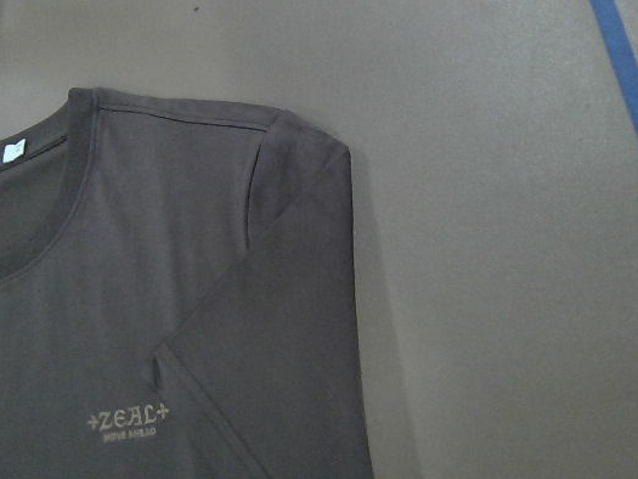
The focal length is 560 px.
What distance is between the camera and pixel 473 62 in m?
0.283

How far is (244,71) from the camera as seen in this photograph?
332 mm

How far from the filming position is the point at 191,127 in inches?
13.23

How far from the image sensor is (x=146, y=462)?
310 mm

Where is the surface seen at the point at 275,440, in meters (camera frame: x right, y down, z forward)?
(-0.022, 0.101, 0.285)

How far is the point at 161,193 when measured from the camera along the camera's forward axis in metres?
0.336

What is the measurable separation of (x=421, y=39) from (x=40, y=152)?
0.255 metres

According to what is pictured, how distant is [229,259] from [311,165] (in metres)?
0.069

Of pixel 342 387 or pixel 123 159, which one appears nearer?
pixel 342 387

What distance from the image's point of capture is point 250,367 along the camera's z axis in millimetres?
297

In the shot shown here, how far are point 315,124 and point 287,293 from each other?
0.310ft

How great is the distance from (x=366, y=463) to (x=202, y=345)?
0.350 feet

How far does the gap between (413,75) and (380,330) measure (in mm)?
134

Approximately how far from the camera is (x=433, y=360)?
0.881 ft

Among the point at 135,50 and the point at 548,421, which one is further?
the point at 135,50

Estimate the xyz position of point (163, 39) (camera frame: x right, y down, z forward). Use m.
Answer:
(-0.099, -0.127, 0.356)

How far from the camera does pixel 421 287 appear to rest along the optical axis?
0.905 ft

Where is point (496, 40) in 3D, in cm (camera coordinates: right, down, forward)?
(9.0, -10.1, 28.0)

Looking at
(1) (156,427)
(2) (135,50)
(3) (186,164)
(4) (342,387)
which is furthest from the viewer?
(2) (135,50)

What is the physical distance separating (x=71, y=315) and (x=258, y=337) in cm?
12.6

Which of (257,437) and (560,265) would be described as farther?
(257,437)

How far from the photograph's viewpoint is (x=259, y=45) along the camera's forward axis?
13.01 inches

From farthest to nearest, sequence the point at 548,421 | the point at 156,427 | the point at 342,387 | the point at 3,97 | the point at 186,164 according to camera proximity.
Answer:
the point at 3,97 → the point at 186,164 → the point at 156,427 → the point at 342,387 → the point at 548,421
